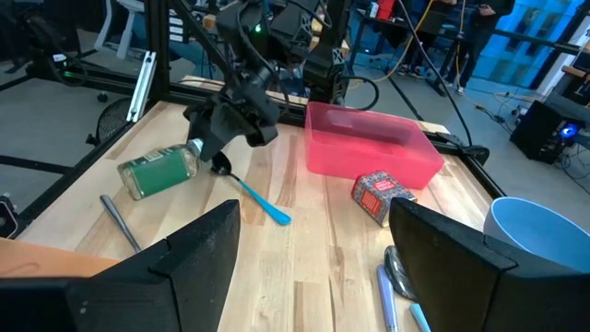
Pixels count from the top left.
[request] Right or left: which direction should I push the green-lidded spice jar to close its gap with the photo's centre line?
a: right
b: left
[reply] a
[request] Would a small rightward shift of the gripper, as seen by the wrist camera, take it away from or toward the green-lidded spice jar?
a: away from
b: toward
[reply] a
